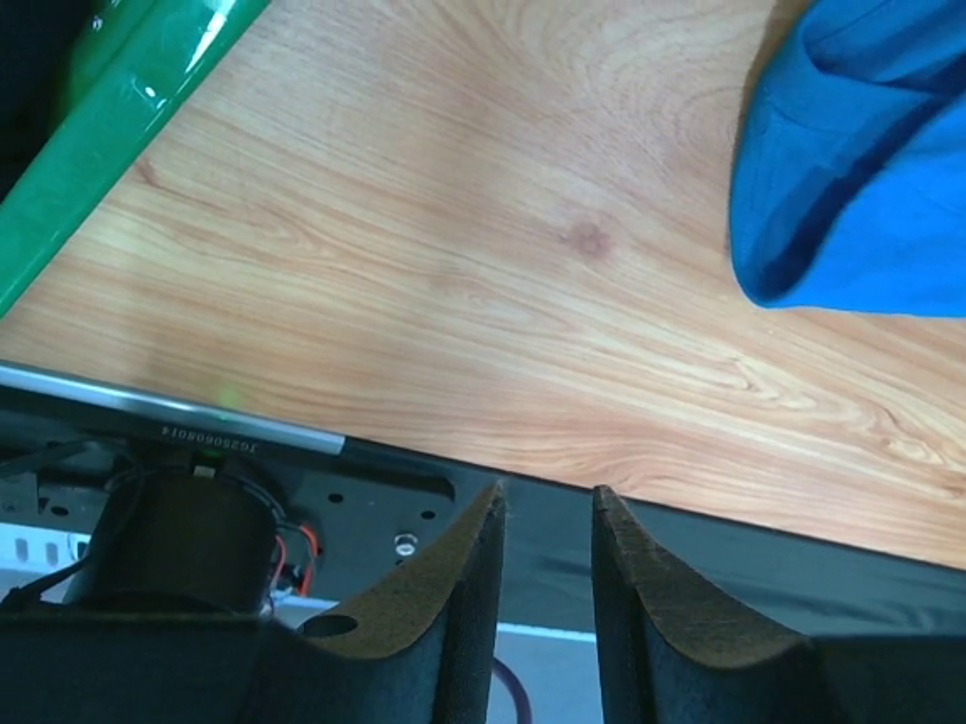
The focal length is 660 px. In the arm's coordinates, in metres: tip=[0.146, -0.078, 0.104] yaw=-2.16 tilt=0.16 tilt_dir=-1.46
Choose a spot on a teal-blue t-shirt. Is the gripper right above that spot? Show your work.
Teal-blue t-shirt: pixel (906, 181)
Going straight down, the gripper lands at: (513, 269)
Error right in the picture ≈ 0.122 m
Error up in the picture ≈ 0.030 m
Picture right, in the arm's axes = (cos(yaw), sin(yaw)) = (cos(-2.16), sin(-2.16)) = (-0.556, -0.831)
Picture up, in the arm's axes = (-sin(yaw), cos(yaw)) = (0.831, -0.556)
Move = error right × picture right + error up × picture up = 0.122 × (-0.556, -0.831) + 0.030 × (0.831, -0.556) = (-0.043, -0.118) m
New position = tip + move = (0.146, -0.078) + (-0.043, -0.118) = (0.103, -0.196) m
Distance to move = √((-0.043)² + (-0.118)²) = 0.126 m
Lined up (within 0.02 m)? 0.126 ≥ 0.02, so no
